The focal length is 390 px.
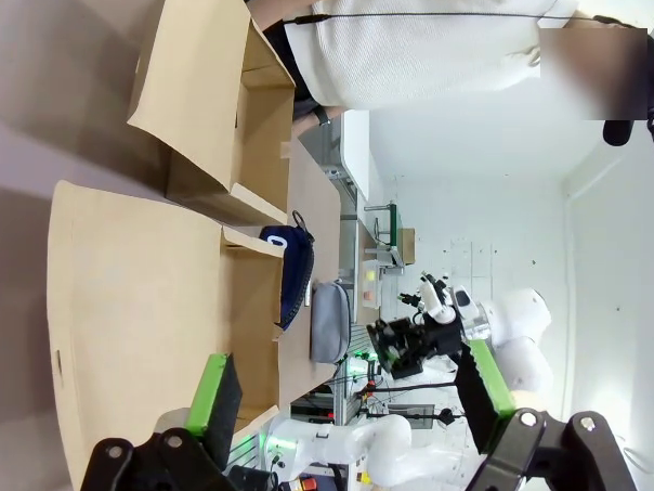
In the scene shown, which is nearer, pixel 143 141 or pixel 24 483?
pixel 24 483

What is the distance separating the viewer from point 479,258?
3.405 m

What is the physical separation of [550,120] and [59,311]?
311.4cm

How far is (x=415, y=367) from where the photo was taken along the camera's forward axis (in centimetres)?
67.7

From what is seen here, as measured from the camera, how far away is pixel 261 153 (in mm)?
614

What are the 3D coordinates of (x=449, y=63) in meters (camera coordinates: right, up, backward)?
(0.251, 0.375, -0.722)

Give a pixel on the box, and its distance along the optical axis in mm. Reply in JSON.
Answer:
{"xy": [145, 304], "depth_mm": 284}

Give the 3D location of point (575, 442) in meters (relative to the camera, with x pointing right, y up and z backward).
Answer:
(0.064, -0.050, -0.077)

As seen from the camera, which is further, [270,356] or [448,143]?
[448,143]

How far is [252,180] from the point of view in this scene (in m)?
0.610

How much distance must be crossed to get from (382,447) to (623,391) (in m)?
2.395

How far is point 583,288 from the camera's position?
2.946 metres

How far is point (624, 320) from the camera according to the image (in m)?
2.279

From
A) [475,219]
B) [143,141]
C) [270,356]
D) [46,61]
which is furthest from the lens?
[475,219]

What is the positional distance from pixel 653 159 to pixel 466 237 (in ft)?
6.045

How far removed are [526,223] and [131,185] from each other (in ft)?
11.898

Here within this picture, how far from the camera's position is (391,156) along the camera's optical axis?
3.270 m

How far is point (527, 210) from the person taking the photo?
3.365 meters
